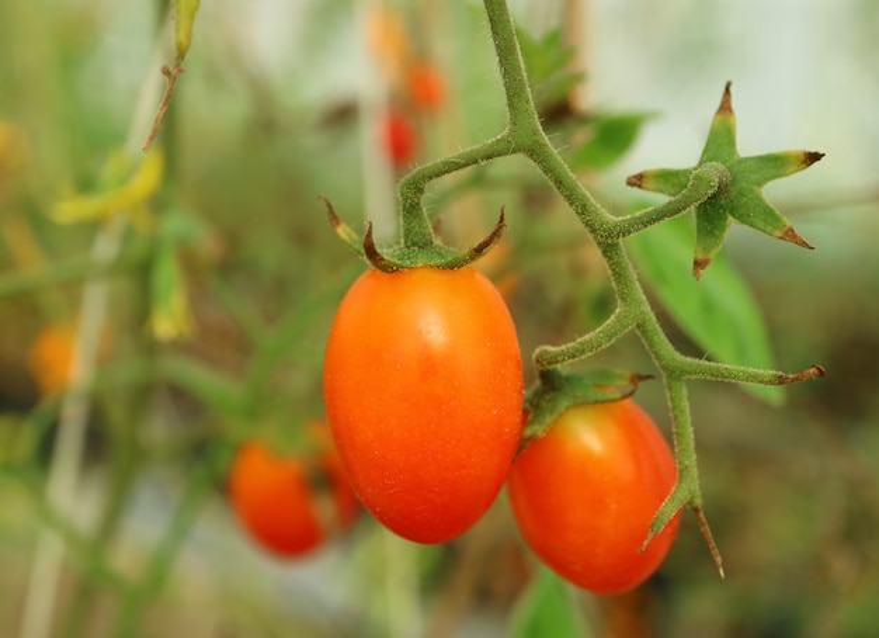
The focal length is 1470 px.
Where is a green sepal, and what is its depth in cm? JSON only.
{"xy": [733, 191], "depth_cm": 18.4}
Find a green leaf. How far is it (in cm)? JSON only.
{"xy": [706, 301], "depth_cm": 25.8}
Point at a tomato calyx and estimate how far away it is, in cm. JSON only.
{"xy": [412, 253], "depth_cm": 20.1}
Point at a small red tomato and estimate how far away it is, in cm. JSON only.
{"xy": [424, 396], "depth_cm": 19.0}
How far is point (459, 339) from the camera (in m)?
0.190
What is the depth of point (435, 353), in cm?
19.0
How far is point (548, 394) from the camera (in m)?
0.219
